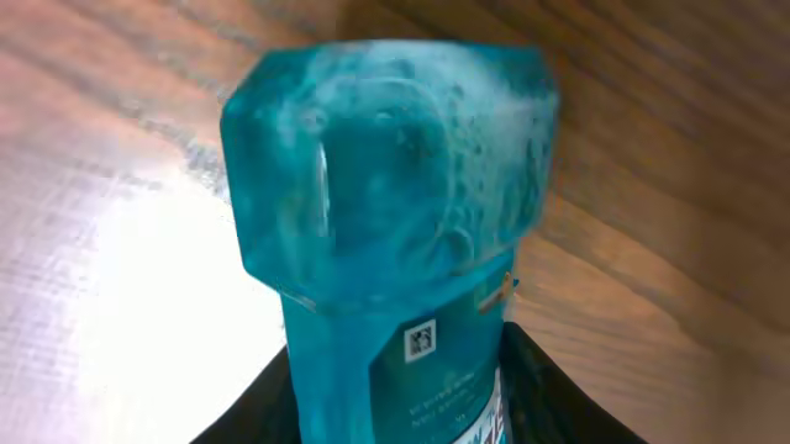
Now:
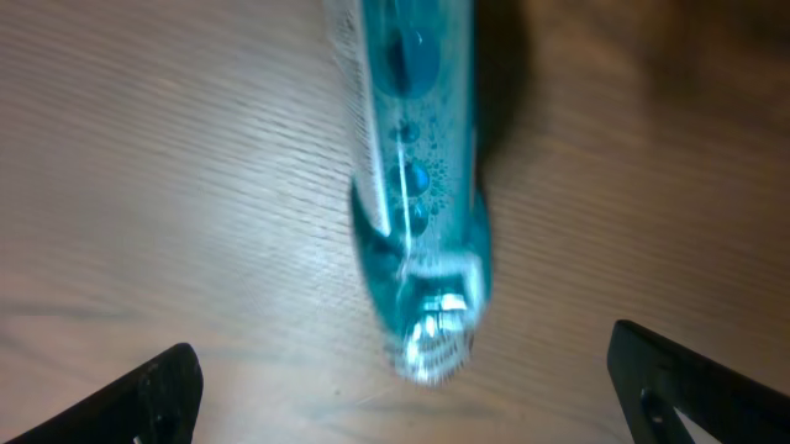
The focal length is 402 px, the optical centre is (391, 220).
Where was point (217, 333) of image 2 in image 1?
out of view
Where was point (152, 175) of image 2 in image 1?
out of view
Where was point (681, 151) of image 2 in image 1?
[727, 399]
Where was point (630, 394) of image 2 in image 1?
on the gripper
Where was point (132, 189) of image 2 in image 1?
out of view
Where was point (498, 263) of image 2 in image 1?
out of view
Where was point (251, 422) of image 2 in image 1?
out of view
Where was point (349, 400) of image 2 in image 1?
out of view
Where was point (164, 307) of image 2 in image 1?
out of view
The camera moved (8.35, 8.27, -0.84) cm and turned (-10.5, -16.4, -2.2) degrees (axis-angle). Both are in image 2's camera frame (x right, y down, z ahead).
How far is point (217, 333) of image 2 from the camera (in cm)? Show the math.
Same point in image 1: out of view, so can't triangulate
Depth by eye ≈ 22.1 cm
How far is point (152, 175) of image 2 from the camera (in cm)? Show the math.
Same point in image 1: out of view, so can't triangulate
Depth by eye ≈ 17.3 cm
